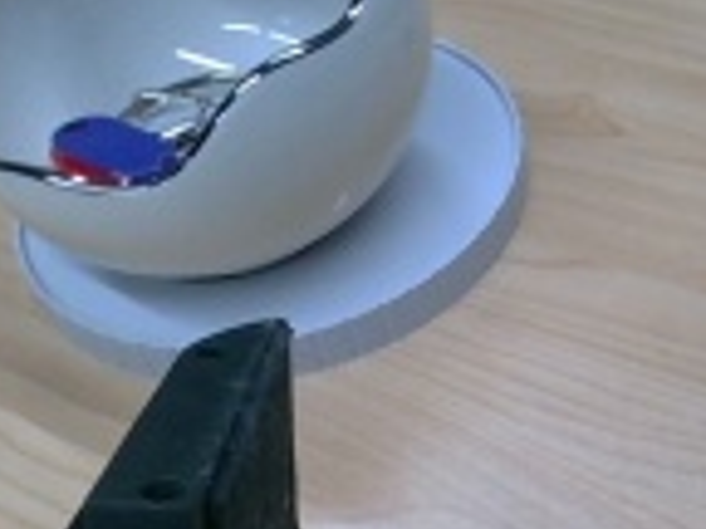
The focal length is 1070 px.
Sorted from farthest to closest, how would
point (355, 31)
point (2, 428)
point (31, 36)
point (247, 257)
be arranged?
1. point (31, 36)
2. point (2, 428)
3. point (247, 257)
4. point (355, 31)

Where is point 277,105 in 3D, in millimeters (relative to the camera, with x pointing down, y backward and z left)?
(-37, -259, 17)

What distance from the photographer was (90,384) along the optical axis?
1.048ft

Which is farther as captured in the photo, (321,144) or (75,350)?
(75,350)

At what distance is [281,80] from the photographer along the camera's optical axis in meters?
0.26

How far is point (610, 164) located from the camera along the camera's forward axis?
34.9 centimetres

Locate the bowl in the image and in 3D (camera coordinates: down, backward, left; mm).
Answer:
[174,56], at (-67, -361, 57)

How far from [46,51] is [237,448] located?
28.5 cm

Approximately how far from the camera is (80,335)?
0.33m

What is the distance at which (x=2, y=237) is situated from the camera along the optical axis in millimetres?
380

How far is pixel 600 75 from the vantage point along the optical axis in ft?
1.27

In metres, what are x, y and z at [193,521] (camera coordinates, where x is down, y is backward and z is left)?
(0.018, -0.073, 0.011)

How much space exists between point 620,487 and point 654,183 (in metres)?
0.12

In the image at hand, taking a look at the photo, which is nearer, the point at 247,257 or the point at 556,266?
the point at 247,257

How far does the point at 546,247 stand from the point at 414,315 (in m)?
0.05

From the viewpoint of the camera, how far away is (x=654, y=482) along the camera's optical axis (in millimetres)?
258

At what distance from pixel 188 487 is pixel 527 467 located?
0.20 m

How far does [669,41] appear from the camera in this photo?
39.5 cm
